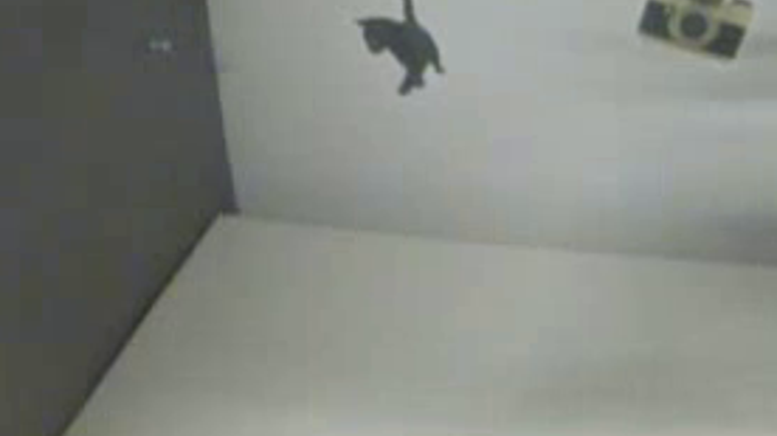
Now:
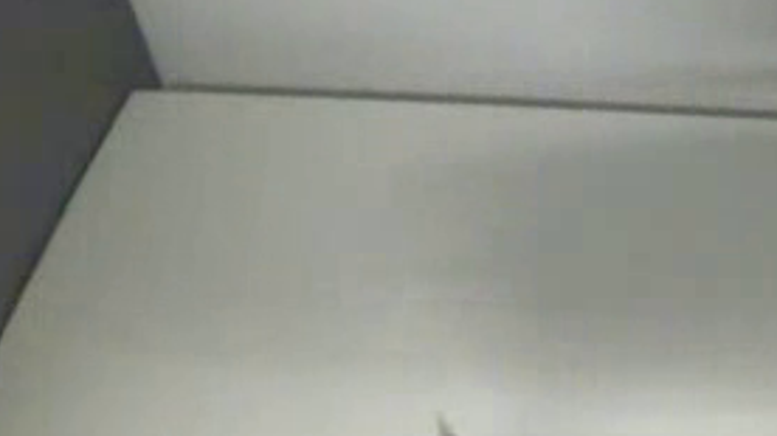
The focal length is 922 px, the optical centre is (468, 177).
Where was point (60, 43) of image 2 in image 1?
[178, 155]
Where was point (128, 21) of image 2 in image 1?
[221, 156]
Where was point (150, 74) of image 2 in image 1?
[232, 203]
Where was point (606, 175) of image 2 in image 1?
[611, 300]
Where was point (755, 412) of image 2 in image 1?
out of view
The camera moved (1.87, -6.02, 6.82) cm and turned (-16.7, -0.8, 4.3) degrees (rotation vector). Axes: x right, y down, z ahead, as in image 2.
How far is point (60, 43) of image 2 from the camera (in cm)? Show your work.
Match in image 1: (178, 155)
Lens distortion: too large to triangulate
Depth by eye ≈ 32.4 cm
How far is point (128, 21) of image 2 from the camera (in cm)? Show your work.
Match in image 1: (221, 156)
Lens distortion: too large to triangulate
Depth by eye ≈ 37.5 cm
